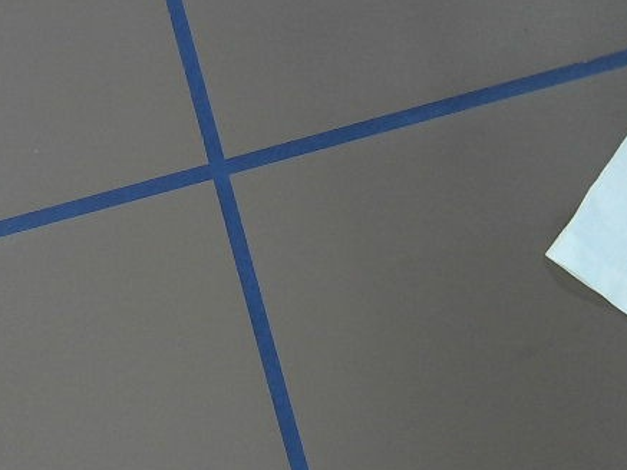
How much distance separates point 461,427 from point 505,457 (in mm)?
30

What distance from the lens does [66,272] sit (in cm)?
39.2

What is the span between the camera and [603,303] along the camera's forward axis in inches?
16.04

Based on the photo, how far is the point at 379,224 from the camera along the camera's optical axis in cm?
40.6

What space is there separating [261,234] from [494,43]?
185mm

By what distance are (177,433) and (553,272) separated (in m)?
0.241

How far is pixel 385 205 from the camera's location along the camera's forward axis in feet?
1.336

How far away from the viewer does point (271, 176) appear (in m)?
0.405

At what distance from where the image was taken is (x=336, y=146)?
0.409 meters

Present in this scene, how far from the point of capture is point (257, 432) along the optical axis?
1.274 ft

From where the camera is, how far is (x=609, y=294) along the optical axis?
407 millimetres

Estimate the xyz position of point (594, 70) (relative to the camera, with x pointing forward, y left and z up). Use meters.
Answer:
(0.423, -0.171, 0.100)

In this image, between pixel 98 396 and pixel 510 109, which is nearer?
pixel 98 396

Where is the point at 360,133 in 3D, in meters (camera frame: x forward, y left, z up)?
(0.411, -0.029, 0.062)

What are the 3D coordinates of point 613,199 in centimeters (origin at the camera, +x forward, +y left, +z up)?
(41.4, -17.8, 2.1)

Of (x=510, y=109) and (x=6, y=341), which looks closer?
(x=6, y=341)

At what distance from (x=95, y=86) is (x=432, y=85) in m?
0.208

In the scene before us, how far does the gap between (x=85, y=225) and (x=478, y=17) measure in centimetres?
27.3

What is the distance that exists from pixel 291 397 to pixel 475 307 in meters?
0.121

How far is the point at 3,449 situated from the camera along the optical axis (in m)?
0.379
